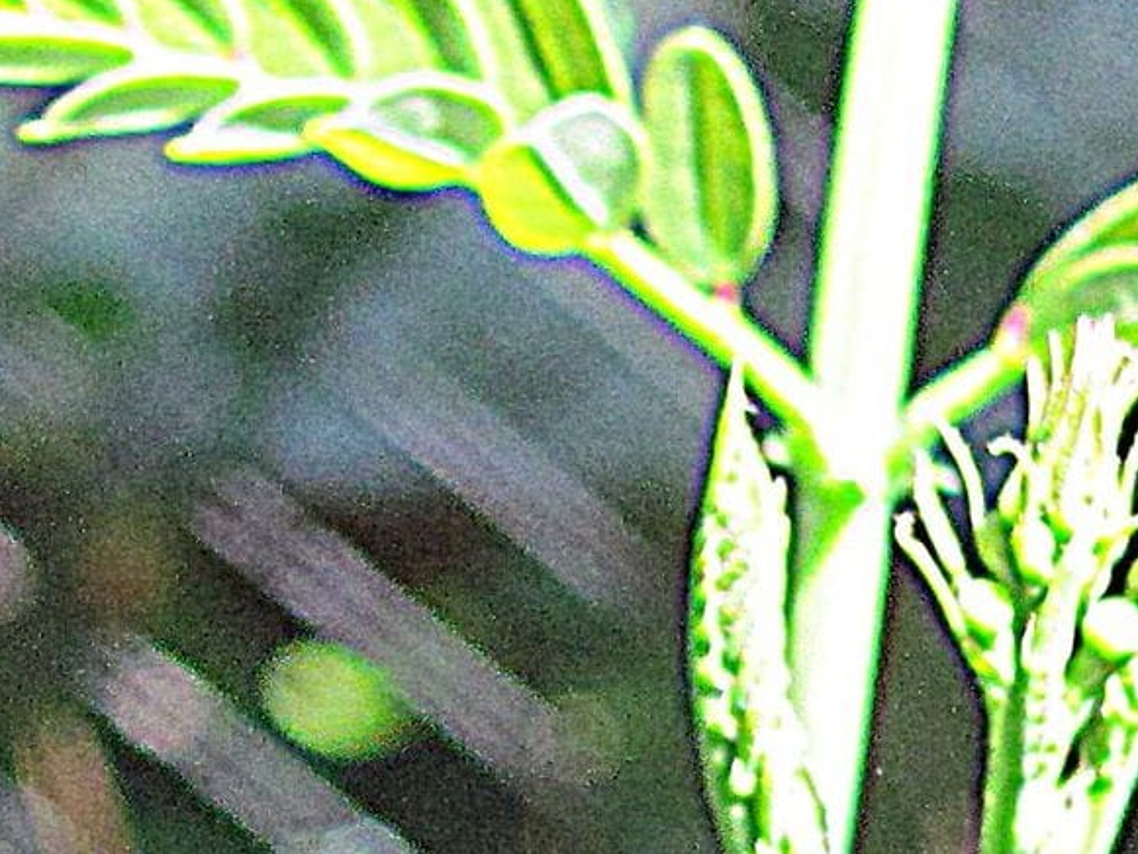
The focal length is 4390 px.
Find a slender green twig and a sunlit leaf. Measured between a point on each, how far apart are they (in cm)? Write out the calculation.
Slender green twig: at (723, 339), depth: about 15.9 cm
Sunlit leaf: at (706, 159), depth: about 16.7 cm
Offset across the image: about 0.8 cm
Depth offset = 16.7 - 15.9 = 0.8 cm
Distance = sqrt(offset across the image^2 + depth offset^2) = sqrt(0.8^2 + 0.8^2) = 1.1 cm
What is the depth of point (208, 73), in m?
0.160
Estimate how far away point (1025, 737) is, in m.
0.138
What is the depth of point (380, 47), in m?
0.166
